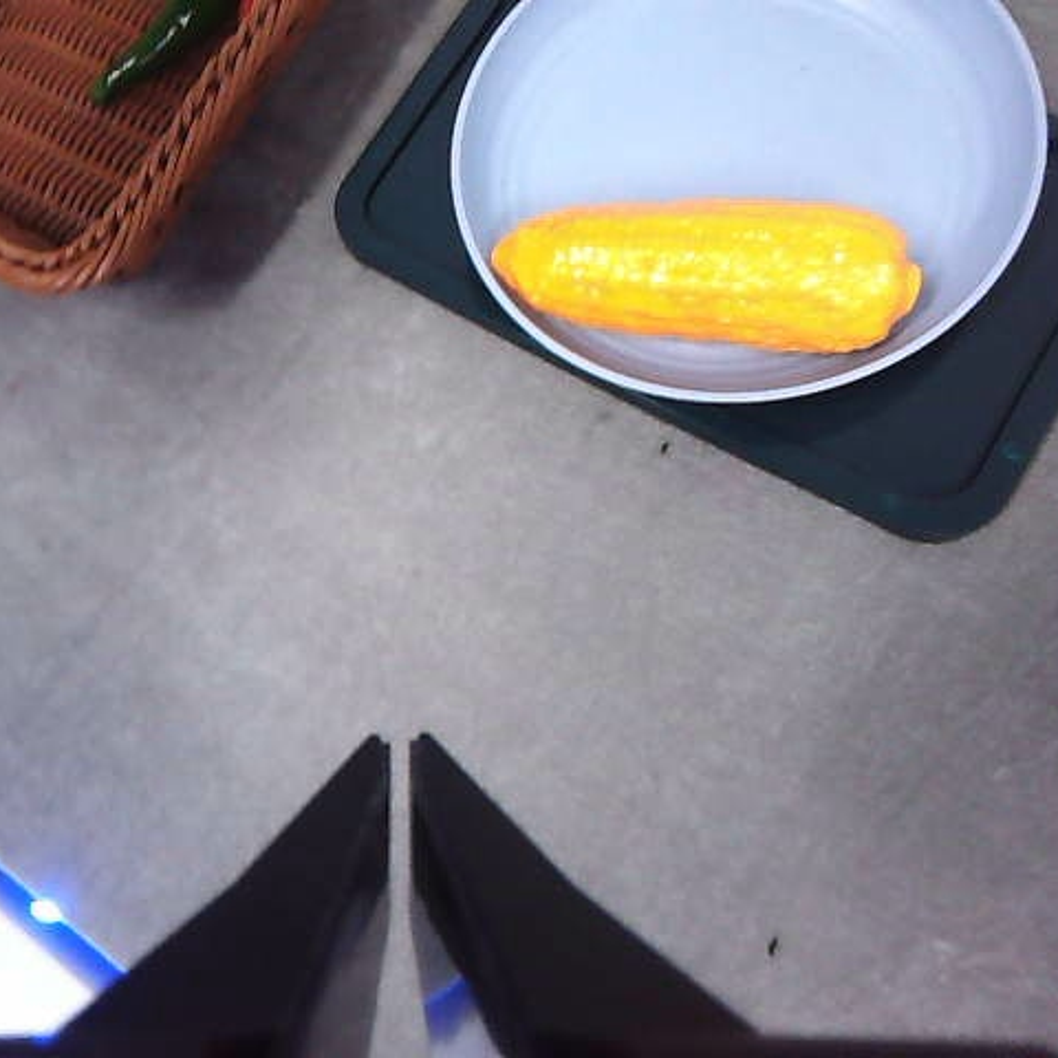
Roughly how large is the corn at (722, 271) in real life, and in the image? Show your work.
True size ≈ 13.8 cm
Opposite edges: (492, 257), (919, 284)
Size in pixels = √((919 − 492)² + (284 − 257)²) = 428 px
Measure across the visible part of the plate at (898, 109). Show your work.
True size ≈ 19.1 cm
Opposite edges: (455, 201), (1037, 201)
Size in pixels = 1037 − 455 = 582 px
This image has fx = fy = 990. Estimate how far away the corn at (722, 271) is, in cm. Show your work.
Depth = focal length × true size / size in pixels = 990 × 13.8 / 428 = 31.9 cm
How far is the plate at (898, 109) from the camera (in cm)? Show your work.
Depth = focal length × true size / size in pixels = 990 × 19.1 / 582 = 32.5 cm
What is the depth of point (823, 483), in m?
0.34
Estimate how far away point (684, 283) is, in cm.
32.3
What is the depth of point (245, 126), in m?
0.43
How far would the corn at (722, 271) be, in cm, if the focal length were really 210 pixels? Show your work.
Depth = focal length × true size / size in pixels = 210 × 13.8 / 428 = 6.8 cm
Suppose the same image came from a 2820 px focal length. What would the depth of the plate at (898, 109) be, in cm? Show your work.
Depth = focal length × true size / size in pixels = 2820 × 19.1 / 582 = 92.5 cm
